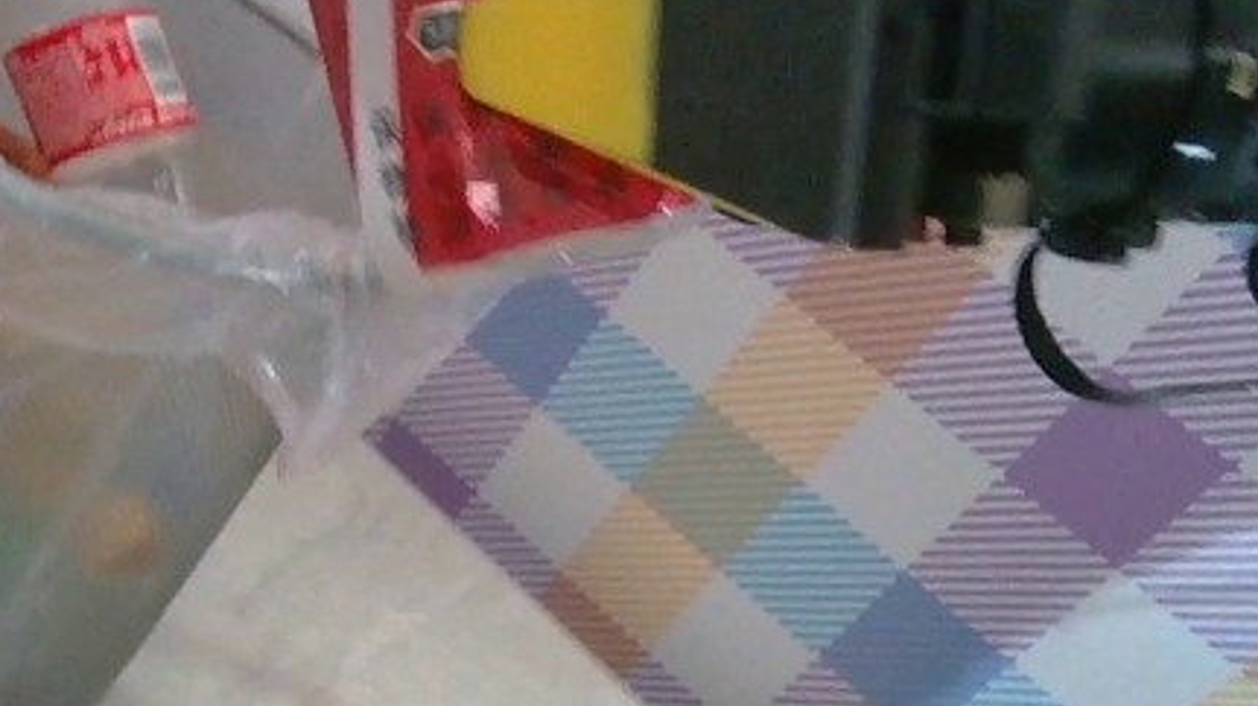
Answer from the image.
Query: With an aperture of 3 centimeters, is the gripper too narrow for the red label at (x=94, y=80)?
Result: Yes
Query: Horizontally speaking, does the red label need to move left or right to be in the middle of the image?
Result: Right
